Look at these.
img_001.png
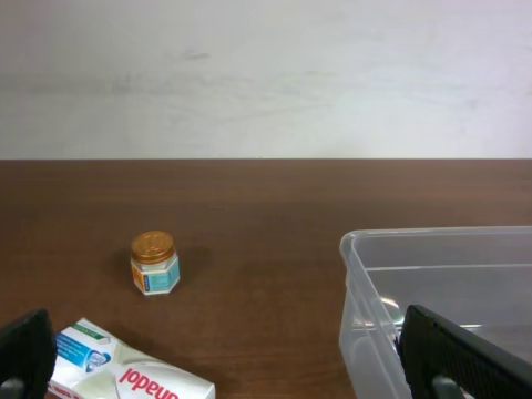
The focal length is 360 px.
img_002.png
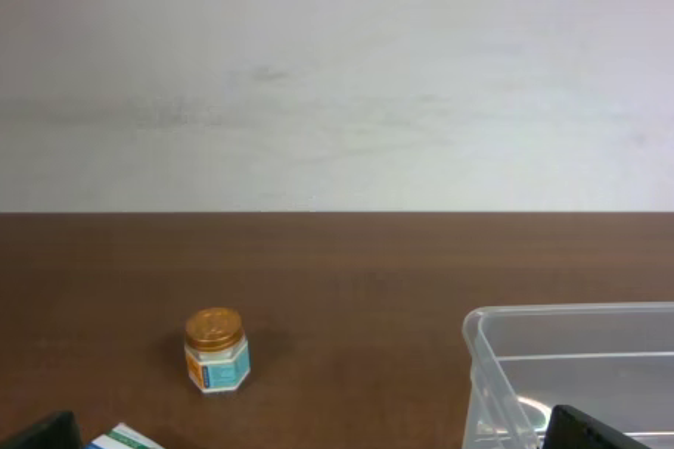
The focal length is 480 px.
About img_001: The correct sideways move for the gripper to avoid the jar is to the right.
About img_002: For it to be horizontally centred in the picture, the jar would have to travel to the right.
